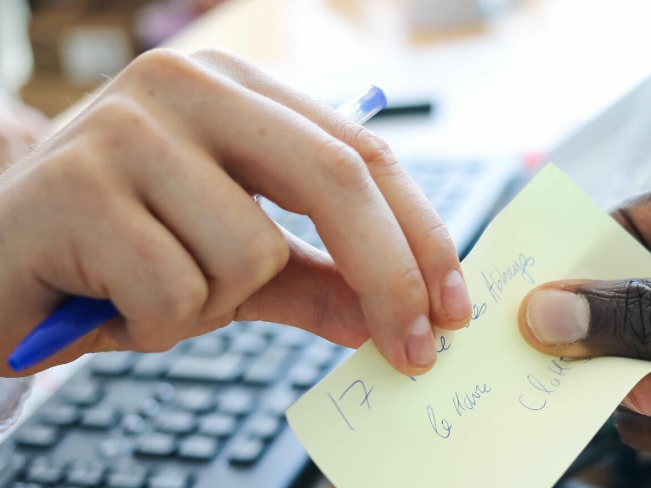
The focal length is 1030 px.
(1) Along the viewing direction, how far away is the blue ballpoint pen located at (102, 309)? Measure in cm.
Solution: About 29.4 cm.
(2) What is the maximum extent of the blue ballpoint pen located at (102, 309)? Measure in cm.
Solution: About 13.0 cm, I think.
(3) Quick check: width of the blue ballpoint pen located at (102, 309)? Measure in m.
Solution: roughly 0.009 m
